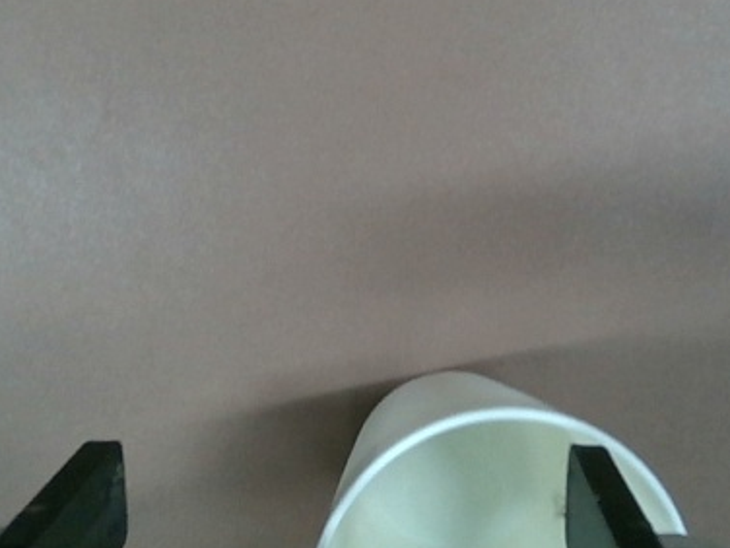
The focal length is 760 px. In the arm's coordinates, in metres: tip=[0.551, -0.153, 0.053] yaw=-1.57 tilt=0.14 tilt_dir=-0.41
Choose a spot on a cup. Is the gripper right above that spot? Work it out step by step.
Cup: pixel (445, 543)
Going straight down, the gripper lands at: (345, 487)
Error right in the picture ~ 0.028 m
Error up in the picture ~ -0.035 m
Picture right, in the arm's axes = (cos(yaw), sin(yaw)) = (cos(-1.57), sin(-1.57)) = (0.001, -1.000)
Picture up, in the arm's axes = (-sin(yaw), cos(yaw)) = (1.000, 0.001)
Move = error right * picture right + error up * picture up = 0.028 * (0.001, -1.000) + (-0.035) * (1.000, 0.001) = (-0.035, -0.028) m
Goal = tip + move = (0.551, -0.153) + (-0.035, -0.028) = (0.516, -0.181) m
Distance to move = sqrt((-0.035)**2 + (-0.028)**2) = 0.045 m
Lined up (within 0.02 m)? 0.045 >= 0.02, so no
